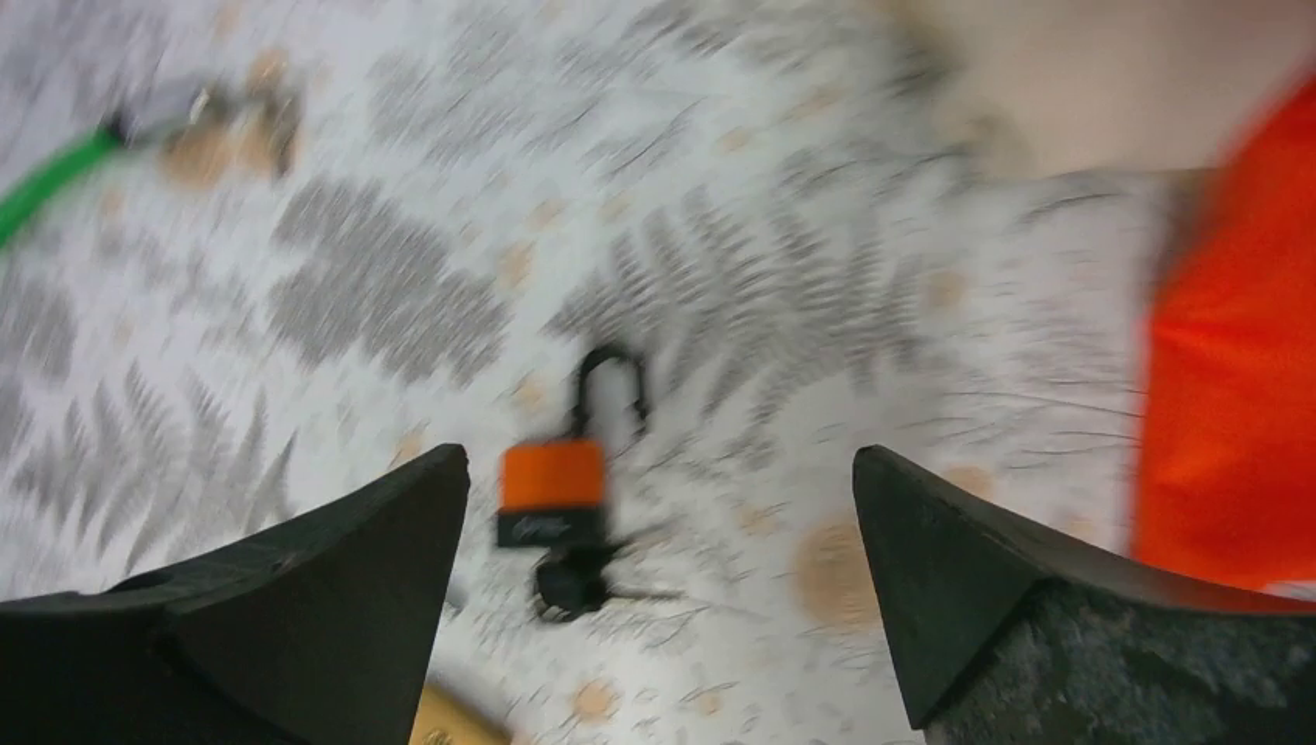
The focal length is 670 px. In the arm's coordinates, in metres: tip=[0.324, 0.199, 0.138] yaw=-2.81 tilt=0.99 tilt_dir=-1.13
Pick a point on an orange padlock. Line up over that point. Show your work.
Orange padlock: pixel (554, 472)
Where the gripper would land: (713, 457)
Gap right in the image ~ -0.062 m
Gap up in the image ~ -0.006 m
Image right, in the arm's axes = (cos(yaw), sin(yaw)) = (cos(-2.81), sin(-2.81)) = (-0.946, -0.326)
Image up, in the arm's axes = (-sin(yaw), cos(yaw)) = (0.326, -0.946)
Move = gap right * image right + gap up * image up = -0.062 * (-0.946, -0.326) + (-0.006) * (0.326, -0.946) = (0.057, 0.026) m
Goal = tip + move = (0.324, 0.199) + (0.057, 0.026) = (0.381, 0.225) m
Distance to move = sqrt(0.057**2 + 0.026**2) = 0.063 m
Lined up already (within 0.02 m)? 0.063 >= 0.02, so no
